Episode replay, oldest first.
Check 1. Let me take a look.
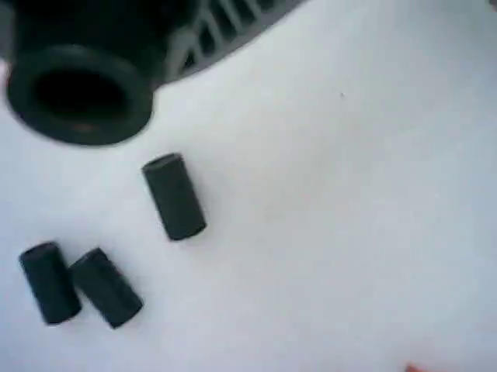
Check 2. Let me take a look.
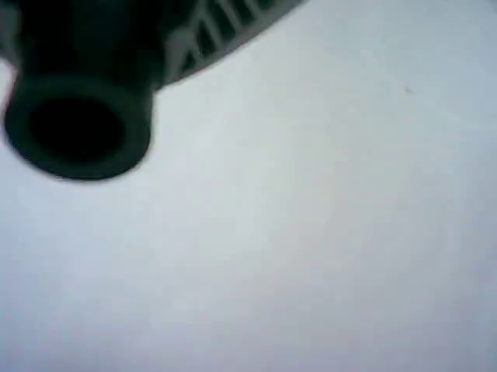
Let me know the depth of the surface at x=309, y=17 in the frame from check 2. The surface at x=309, y=17 in the frame from check 2 sits 0.171 m from the camera.
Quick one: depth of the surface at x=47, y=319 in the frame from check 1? The distance from the camera to the surface at x=47, y=319 in the frame from check 1 is 0.245 m.
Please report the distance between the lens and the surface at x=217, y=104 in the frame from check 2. The range from the camera to the surface at x=217, y=104 in the frame from check 2 is 0.187 m.
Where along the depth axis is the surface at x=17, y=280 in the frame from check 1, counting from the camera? Looking through the camera, the surface at x=17, y=280 in the frame from check 1 is about 0.263 m away.
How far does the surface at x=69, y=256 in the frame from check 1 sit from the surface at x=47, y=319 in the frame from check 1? The distance of the surface at x=47, y=319 in the frame from check 1 from the surface at x=69, y=256 in the frame from check 1 is about 0.051 m.
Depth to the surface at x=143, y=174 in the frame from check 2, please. Measured from the camera, the surface at x=143, y=174 in the frame from check 2 is 0.202 m away.
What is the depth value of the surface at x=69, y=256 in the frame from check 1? The surface at x=69, y=256 in the frame from check 1 sits 0.278 m from the camera.
